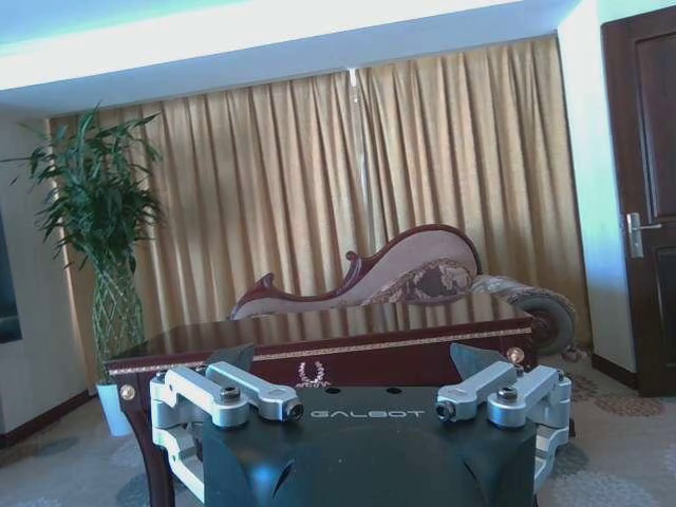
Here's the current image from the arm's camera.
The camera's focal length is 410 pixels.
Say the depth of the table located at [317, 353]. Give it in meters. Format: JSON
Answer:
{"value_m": 1.12}
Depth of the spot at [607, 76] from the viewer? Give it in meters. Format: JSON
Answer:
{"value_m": 2.19}
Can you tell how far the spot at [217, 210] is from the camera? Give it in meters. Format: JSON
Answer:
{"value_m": 3.34}
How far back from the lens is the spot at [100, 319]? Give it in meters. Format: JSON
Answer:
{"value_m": 2.68}
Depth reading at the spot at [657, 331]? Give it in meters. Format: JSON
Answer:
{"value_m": 2.20}
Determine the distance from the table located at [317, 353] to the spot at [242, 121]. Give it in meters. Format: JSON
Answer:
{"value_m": 2.63}
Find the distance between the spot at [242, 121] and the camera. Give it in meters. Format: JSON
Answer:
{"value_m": 3.29}
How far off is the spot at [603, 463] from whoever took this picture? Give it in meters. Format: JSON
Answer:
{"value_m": 1.71}
